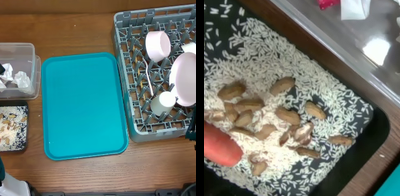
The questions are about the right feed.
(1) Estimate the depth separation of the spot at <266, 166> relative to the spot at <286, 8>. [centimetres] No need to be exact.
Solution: How much farther the spot at <266, 166> is than the spot at <286, 8> from the camera: 14 cm.
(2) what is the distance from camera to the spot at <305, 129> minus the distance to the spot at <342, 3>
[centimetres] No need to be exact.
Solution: The extra depth of the spot at <305, 129> over the spot at <342, 3> is 7 cm.
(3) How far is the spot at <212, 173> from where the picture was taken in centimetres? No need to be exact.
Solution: The estimated depth of the spot at <212, 173> from the camera is 33 cm.
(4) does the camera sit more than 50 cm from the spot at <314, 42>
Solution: No
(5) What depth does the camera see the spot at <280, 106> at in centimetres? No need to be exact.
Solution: Along the camera's viewing axis, the spot at <280, 106> is 30 cm out.
